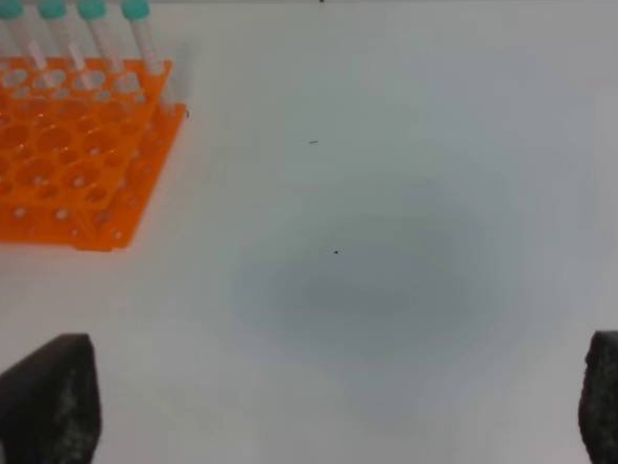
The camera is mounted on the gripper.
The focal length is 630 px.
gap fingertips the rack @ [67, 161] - 0.415 m.
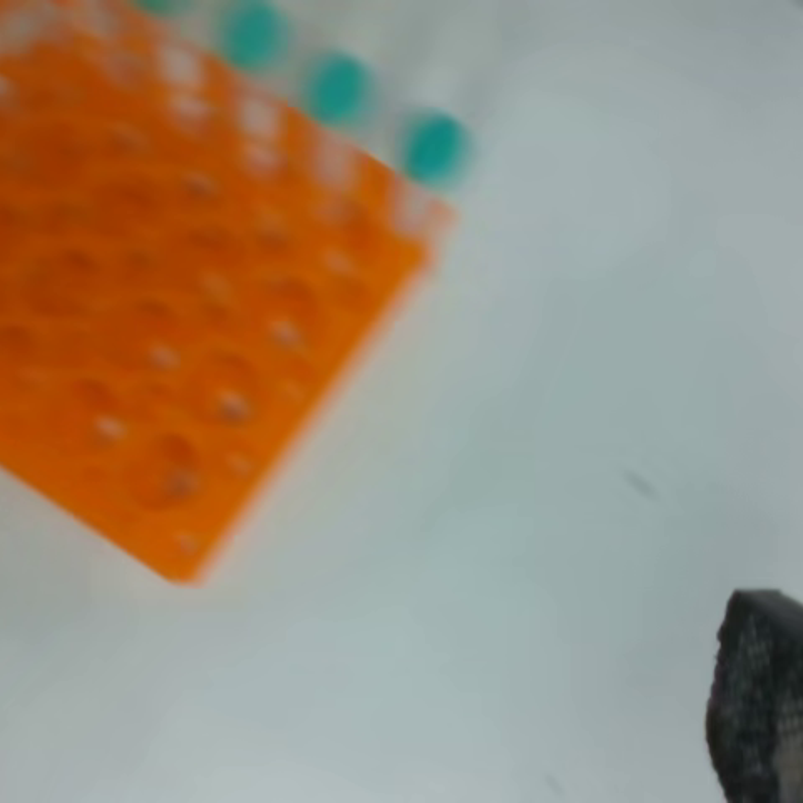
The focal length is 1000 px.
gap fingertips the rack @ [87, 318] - 0.262 m.
